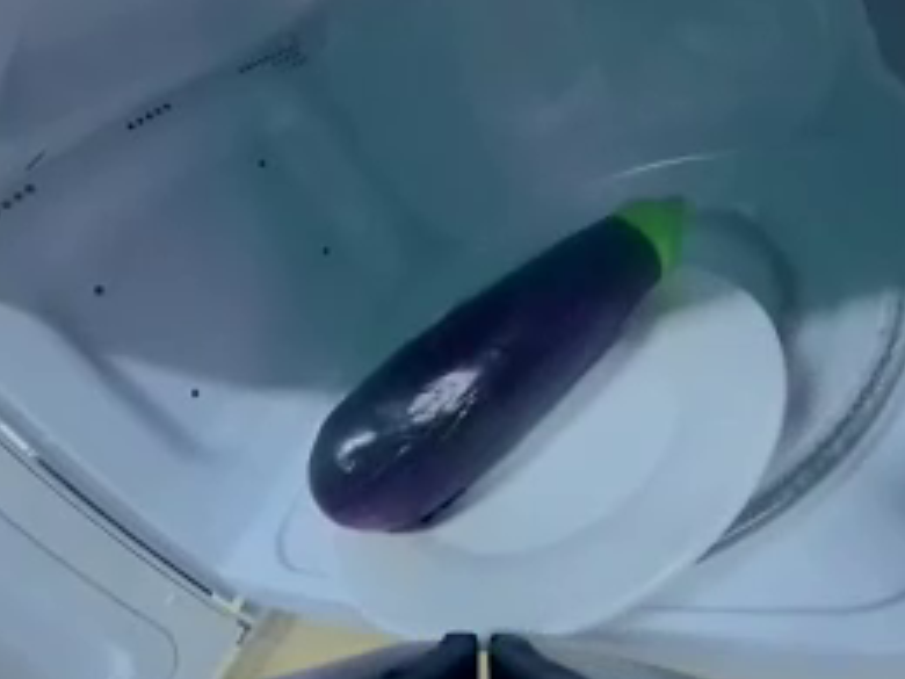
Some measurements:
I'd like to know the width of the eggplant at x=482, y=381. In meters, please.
0.043 meters
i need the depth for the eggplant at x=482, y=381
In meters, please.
0.152 meters
